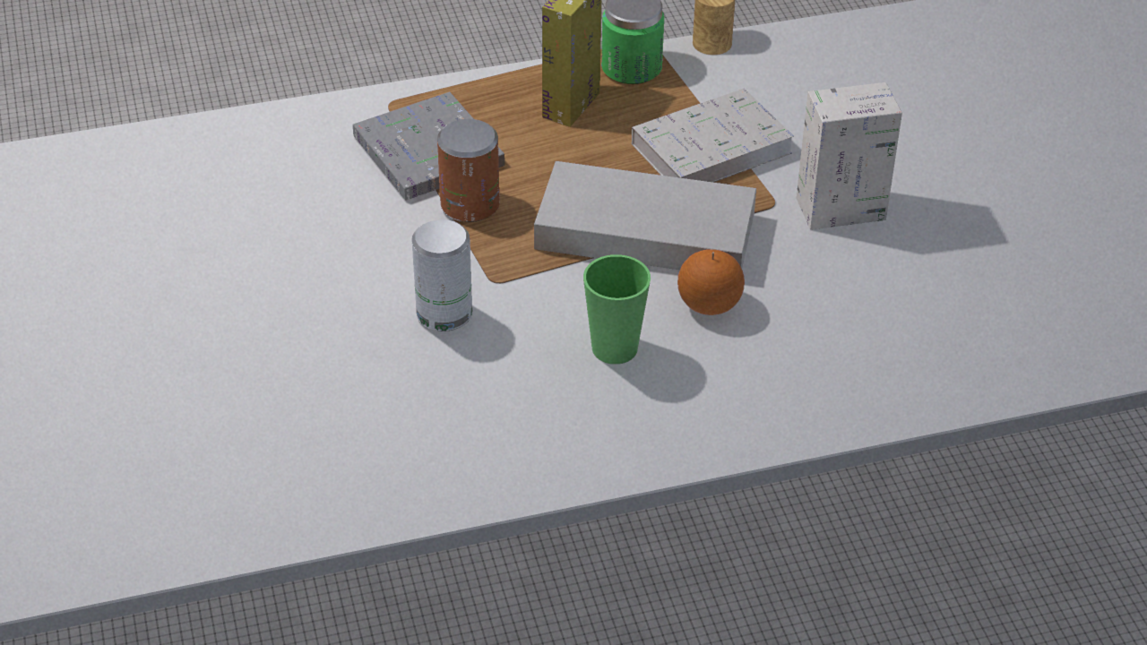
**Question:** What is the direct line distance between the jar at (633, 40) and the book at (712, 139)? Measure in feet. Just the number.
**Answer:** 0.6

**Question:** Tell me if the jar at (633, 40) is nearer to the camera than 20 ft. (yes/no)
**Answer:** yes

**Question:** The box at (641, 216) — depth? Measure in feet. Just the number.
**Answer:** 7.9

**Question:** 6 ft: is the surface at (589, 191) farther than that from the camera? (yes/no)
**Answer:** yes

